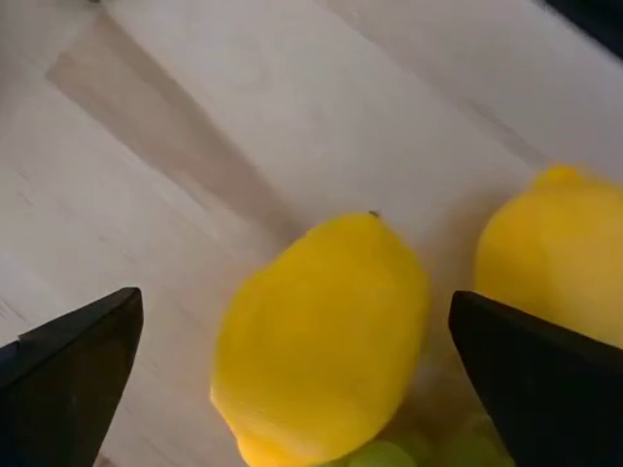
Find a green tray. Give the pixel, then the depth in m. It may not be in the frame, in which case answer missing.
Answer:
missing
